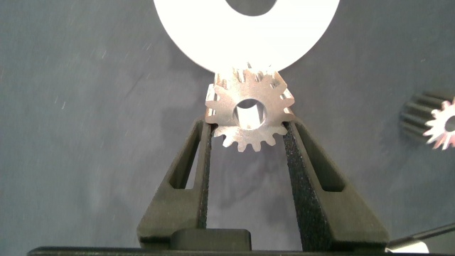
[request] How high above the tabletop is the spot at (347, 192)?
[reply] Approximately 14.3 cm.
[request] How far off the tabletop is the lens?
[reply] Approximately 20.1 cm.
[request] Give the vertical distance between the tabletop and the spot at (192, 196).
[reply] Approximately 13.9 cm.
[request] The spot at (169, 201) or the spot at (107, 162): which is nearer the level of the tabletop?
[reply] The spot at (107, 162).
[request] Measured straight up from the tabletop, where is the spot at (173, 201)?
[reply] Approximately 14.0 cm.
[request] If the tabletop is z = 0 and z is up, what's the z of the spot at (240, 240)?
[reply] Approximately 15.5 cm.
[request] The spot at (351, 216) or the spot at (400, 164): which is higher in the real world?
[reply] The spot at (351, 216).
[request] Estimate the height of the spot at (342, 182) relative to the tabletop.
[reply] Approximately 13.8 cm.
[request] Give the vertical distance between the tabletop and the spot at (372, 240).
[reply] Approximately 15.8 cm.
